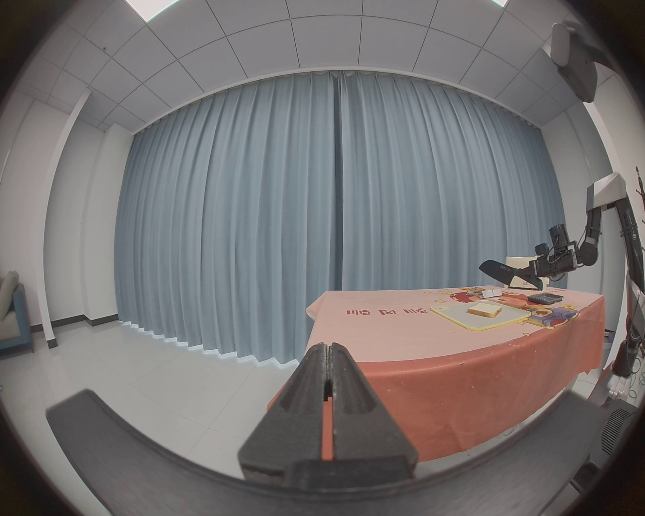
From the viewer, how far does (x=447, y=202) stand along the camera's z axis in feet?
4.018

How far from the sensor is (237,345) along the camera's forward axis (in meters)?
1.329

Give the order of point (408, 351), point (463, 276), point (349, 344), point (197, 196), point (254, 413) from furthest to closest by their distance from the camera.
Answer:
1. point (197, 196)
2. point (463, 276)
3. point (254, 413)
4. point (349, 344)
5. point (408, 351)

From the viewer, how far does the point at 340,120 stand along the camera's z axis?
4.173ft

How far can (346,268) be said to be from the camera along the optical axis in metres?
1.238

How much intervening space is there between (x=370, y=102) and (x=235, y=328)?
92.64 inches

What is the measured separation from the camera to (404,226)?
1.255 m

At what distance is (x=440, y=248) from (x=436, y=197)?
423mm

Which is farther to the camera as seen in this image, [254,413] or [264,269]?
[264,269]

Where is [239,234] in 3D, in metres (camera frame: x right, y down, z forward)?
(-0.676, -0.184, 1.340)

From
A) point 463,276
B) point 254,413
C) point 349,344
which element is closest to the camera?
point 349,344

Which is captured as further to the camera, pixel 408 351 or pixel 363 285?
pixel 363 285

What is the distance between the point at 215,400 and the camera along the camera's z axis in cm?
77.9

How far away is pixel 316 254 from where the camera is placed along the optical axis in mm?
1281

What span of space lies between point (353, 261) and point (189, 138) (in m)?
2.139

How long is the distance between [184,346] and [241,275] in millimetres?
1010

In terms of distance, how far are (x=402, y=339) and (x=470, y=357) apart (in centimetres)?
12.7

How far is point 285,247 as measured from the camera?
131.4 centimetres

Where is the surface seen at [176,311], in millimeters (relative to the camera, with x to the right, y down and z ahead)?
(-1423, 537, 1367)

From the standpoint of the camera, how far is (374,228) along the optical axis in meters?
1.250

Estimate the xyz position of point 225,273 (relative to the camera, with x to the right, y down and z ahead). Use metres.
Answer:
(-0.802, 0.137, 1.348)

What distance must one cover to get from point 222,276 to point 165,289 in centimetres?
75.5

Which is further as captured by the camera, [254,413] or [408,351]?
[254,413]
